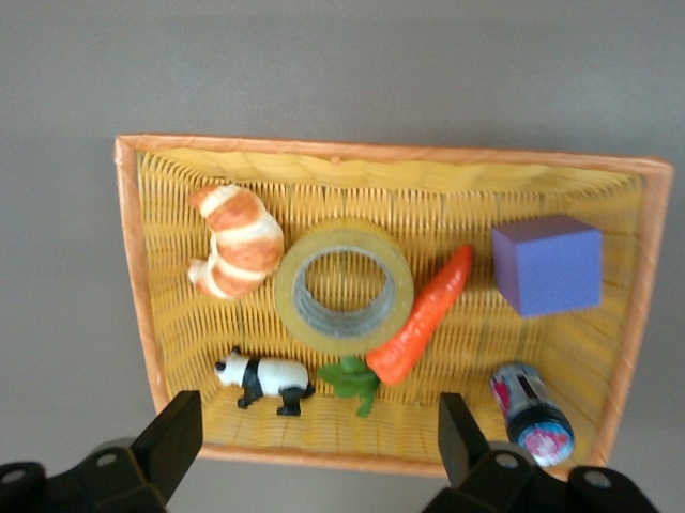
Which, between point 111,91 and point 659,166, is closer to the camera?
point 659,166

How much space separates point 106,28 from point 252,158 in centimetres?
16.7

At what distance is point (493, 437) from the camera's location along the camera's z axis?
38.9 cm

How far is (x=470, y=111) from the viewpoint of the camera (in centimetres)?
33.8

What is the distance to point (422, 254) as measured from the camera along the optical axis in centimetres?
37.5

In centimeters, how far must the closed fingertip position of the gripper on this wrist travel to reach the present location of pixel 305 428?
25.1

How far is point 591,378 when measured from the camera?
1.153ft

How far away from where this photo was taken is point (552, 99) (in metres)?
0.332

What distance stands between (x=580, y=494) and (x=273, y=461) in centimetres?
33.4

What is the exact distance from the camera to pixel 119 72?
34.2 centimetres

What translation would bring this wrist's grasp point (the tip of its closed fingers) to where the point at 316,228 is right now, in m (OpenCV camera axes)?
(-0.014, -0.090, 0.181)

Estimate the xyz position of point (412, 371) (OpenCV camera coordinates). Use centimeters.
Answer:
(6.6, 10.9, 41.0)

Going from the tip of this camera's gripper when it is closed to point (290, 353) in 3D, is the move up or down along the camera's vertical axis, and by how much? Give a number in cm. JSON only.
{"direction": "down", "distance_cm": 2.9}

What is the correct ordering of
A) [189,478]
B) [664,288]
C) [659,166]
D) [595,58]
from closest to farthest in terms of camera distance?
1. [659,166]
2. [595,58]
3. [664,288]
4. [189,478]

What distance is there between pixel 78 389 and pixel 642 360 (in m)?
0.577

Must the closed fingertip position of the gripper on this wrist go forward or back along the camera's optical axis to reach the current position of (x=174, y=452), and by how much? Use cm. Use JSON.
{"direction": "back", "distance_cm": 3.7}

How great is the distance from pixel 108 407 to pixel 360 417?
0.274 m

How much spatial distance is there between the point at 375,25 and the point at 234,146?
147 millimetres

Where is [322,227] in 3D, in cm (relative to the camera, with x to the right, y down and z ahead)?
(-1.9, -2.8, 34.2)

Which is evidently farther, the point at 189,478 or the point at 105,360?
the point at 189,478

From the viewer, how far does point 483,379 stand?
0.408 m

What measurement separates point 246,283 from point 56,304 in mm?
217

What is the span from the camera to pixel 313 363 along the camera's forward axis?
414mm

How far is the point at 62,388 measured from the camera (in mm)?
440

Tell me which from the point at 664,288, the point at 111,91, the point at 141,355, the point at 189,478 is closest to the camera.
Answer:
the point at 111,91

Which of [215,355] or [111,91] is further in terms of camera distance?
[215,355]

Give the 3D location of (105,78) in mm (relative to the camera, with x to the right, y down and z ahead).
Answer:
(-201, -153, 344)
